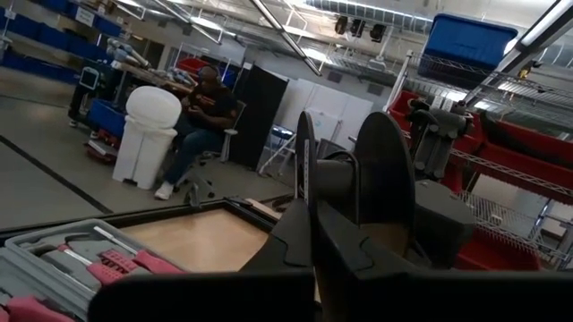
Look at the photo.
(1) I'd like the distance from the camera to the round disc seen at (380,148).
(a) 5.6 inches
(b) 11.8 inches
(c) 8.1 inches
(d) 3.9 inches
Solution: a
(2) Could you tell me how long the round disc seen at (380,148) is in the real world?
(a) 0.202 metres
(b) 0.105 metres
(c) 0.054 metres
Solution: c
